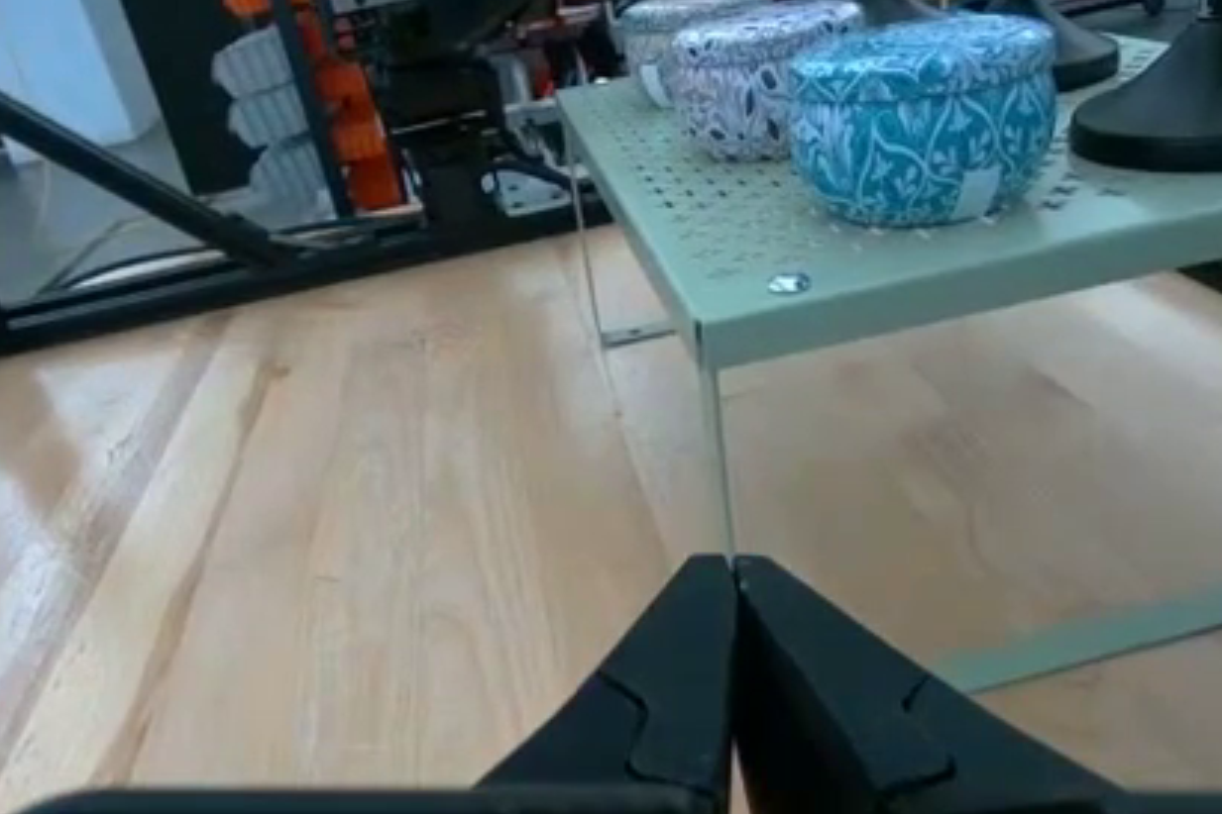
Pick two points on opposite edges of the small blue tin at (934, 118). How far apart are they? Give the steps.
True size ≈ 5.9 cm
Edges: (792, 118), (1054, 118)
Size in pixels = 1054 − 792 = 262 px
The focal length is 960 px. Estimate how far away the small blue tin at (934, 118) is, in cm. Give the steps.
Depth = focal length × true size / size in pixels = 960 × 5.9 / 262 = 21.6 cm
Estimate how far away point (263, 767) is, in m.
0.30
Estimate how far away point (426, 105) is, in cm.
66.9
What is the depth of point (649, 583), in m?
0.34
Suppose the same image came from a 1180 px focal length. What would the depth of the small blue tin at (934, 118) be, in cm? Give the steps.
Depth = focal length × true size / size in pixels = 1180 × 5.9 / 262 = 26.6 cm
